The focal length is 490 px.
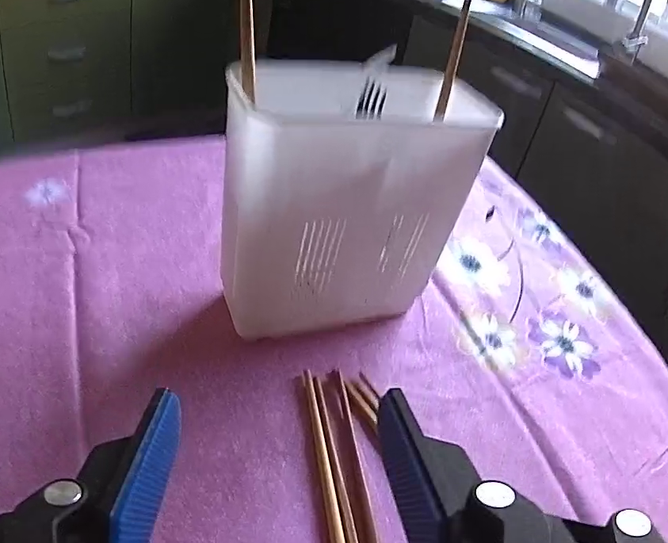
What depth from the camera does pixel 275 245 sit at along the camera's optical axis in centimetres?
25.1

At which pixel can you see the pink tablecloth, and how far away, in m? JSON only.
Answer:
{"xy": [93, 269], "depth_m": 0.319}

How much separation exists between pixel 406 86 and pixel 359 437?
208 millimetres

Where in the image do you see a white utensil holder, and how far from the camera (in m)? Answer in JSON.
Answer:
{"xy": [346, 206], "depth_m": 0.250}

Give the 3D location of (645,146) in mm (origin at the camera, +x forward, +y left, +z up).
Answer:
(733, -571, 225)

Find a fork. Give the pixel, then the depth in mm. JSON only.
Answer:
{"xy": [372, 98], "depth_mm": 251}

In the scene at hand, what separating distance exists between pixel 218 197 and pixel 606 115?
0.750m

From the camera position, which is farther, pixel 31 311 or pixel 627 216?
pixel 627 216

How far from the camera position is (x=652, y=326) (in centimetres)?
81.7

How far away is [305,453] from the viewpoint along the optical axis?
0.845 ft

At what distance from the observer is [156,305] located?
0.310 metres

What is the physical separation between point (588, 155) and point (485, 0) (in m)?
0.693

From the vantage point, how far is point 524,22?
47.26 inches

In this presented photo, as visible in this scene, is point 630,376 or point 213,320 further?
point 630,376

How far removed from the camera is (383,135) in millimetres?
223

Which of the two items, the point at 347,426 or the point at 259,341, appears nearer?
the point at 347,426

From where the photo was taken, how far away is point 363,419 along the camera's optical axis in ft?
0.925

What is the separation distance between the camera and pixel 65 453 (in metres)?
0.221

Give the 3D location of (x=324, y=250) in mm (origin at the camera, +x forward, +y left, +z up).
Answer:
(268, 5, 12)

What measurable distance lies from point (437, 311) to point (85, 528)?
12.61 inches
